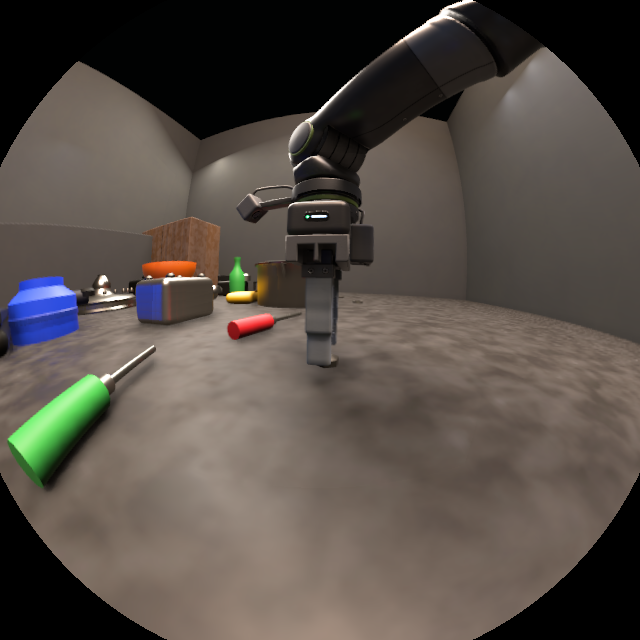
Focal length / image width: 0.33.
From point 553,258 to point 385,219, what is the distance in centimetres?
152.3

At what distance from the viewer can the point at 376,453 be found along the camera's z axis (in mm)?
91

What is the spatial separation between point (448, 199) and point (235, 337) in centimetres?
239.4

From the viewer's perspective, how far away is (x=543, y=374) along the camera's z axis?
5.70 inches

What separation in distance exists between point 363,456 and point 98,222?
234.1 centimetres

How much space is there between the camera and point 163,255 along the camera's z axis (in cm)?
138.6

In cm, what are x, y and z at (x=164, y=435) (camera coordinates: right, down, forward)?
(-8.9, 6.6, 8.7)

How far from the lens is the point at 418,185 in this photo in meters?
1.726

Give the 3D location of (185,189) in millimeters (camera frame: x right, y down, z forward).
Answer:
(-1742, -1690, 2020)

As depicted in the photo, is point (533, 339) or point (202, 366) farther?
point (533, 339)

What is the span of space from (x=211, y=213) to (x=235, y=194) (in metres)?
0.375

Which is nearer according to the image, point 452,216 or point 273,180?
point 452,216

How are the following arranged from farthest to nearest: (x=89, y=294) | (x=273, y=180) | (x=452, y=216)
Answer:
(x=273, y=180), (x=452, y=216), (x=89, y=294)

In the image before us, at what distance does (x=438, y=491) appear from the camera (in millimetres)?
61

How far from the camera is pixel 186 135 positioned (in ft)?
5.450

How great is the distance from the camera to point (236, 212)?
2.058 metres

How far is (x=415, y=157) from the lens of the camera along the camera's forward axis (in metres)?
1.663

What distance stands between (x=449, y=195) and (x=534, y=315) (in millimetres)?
1566

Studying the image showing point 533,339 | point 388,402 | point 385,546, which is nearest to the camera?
point 385,546

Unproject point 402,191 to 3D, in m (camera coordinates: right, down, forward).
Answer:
(0.829, -1.291, 1.769)

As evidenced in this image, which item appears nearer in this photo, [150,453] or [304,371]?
[150,453]

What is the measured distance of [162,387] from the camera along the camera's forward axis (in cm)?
13.8

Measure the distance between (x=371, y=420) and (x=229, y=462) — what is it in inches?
3.38
